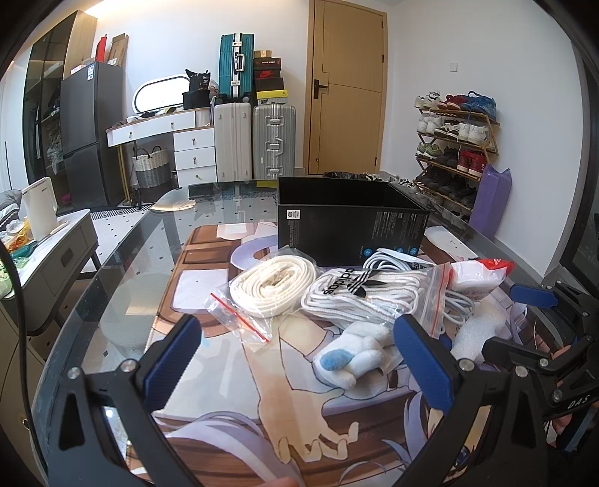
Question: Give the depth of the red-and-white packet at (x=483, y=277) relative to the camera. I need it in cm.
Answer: Around 14.2 cm

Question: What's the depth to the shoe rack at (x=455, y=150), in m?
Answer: Around 1.302 m

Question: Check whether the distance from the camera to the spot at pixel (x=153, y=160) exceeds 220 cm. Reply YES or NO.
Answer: NO

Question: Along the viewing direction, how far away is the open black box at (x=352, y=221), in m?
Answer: Around 0.231 m

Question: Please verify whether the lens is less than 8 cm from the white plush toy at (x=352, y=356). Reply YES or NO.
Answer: NO

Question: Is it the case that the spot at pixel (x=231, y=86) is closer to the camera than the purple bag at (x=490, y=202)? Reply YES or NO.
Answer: NO

